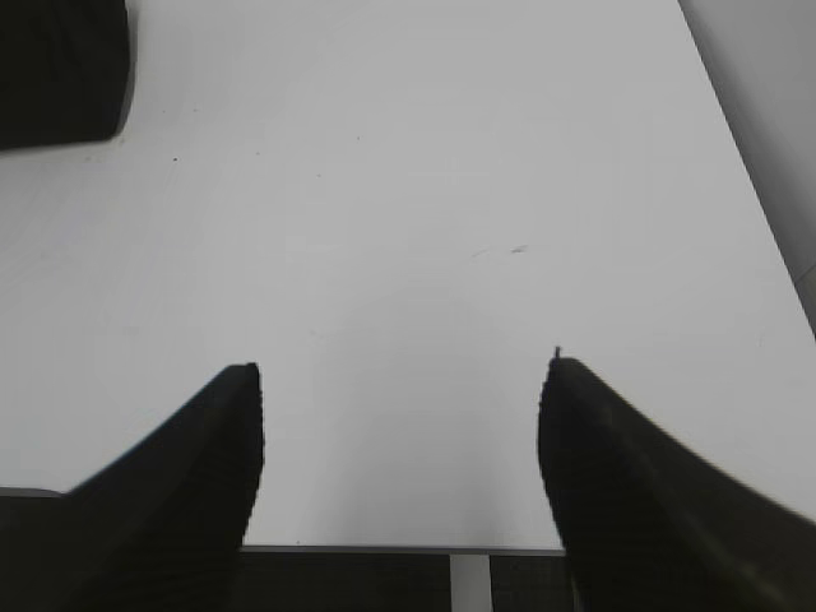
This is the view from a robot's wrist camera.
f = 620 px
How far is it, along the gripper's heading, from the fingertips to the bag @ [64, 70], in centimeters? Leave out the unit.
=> 29.7
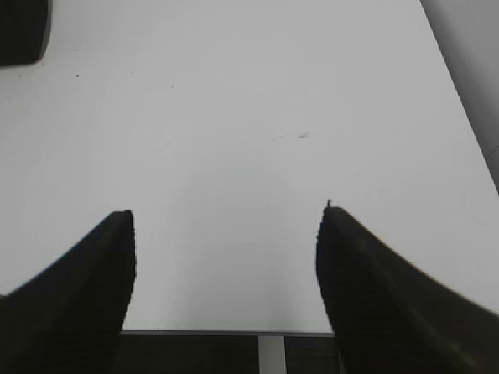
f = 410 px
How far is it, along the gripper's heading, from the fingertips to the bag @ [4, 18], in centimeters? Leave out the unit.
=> 29.8
